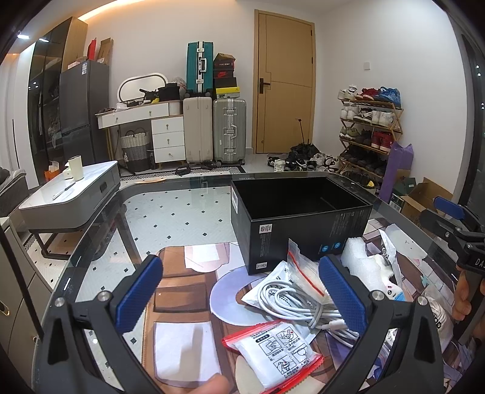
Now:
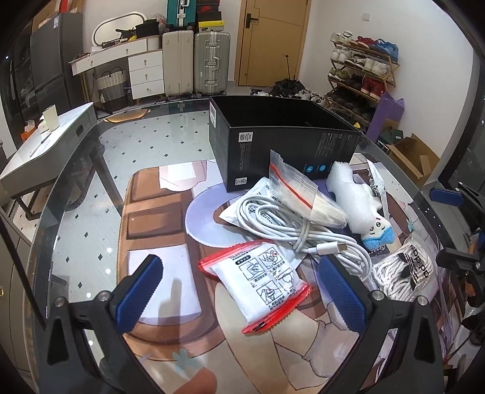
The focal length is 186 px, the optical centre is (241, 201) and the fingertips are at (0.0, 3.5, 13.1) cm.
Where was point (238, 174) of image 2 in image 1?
[258, 260]
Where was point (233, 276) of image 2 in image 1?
[253, 351]
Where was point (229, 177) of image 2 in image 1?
[251, 262]
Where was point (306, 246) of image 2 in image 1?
[321, 322]
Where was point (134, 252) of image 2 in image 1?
[160, 324]
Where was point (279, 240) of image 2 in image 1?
[295, 319]
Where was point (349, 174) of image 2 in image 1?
[362, 249]
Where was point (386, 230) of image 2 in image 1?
[397, 296]
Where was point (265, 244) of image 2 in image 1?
[283, 323]
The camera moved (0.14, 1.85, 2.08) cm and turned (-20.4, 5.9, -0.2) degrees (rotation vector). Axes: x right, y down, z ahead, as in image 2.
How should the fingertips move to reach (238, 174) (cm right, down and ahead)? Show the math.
Same point in image 1: (258, 260)
Lens distortion: too large to triangulate
Depth ≈ 18.7 cm
Right of the camera = (x - centre x) × depth / focal length = (238 - 241) × 18.7 / 186 = -0.3 cm
Down from the camera = (y - centre y) × depth / focal length = (174 - 201) × 18.7 / 186 = -2.7 cm
From the fingertips = (right, down, depth) - fingertips = (-0.3, -2.7, 18.7) - (0.0, 3.5, 13.1) = (-0.3, -6.2, 5.6) cm
If I closed now, would that point be between the fingertips? no
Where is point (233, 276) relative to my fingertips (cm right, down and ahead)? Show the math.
Same point in image 1: (253, 351)
Lens distortion: too large to triangulate
Depth ≈ 11.7 cm
Right of the camera ≈ -0.5 cm
Down from the camera ≈ 5.0 cm
From the fingertips = (right, down, depth) - fingertips = (-0.5, 5.0, 11.7) - (0.0, 3.5, 13.1) = (-0.5, 1.5, -1.4) cm
If I closed now, would that point be between the fingertips? maybe
